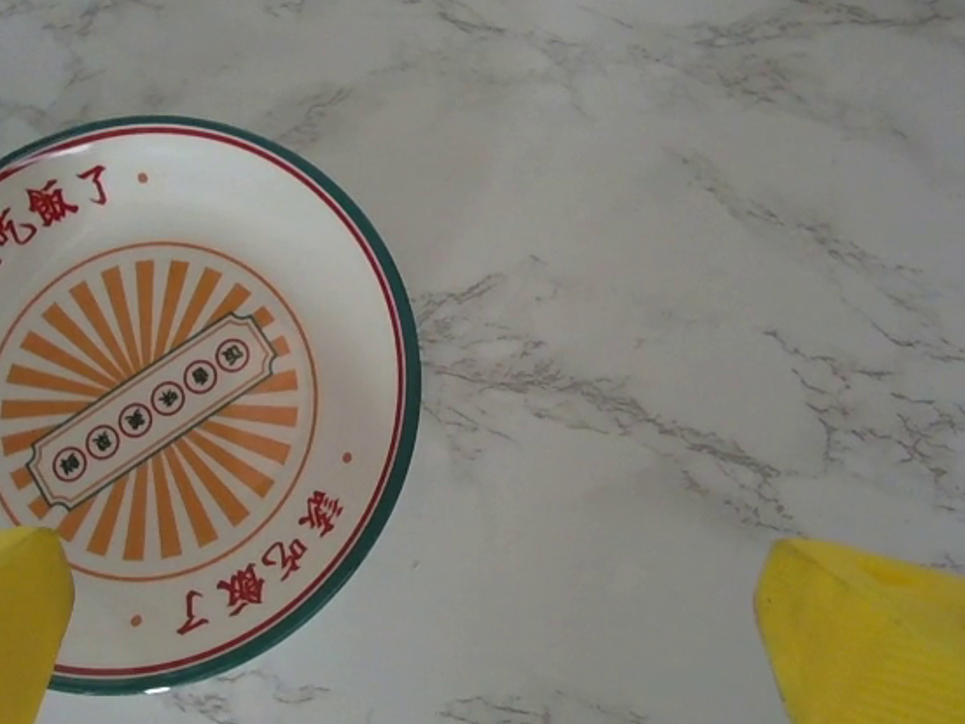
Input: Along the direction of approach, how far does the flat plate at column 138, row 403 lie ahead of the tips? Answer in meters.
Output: 0.140
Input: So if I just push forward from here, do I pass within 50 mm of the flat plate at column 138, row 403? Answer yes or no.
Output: no
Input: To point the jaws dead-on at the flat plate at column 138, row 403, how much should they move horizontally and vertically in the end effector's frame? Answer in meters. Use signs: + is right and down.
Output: -0.102, 0.066
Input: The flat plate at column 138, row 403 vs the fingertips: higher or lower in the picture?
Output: higher
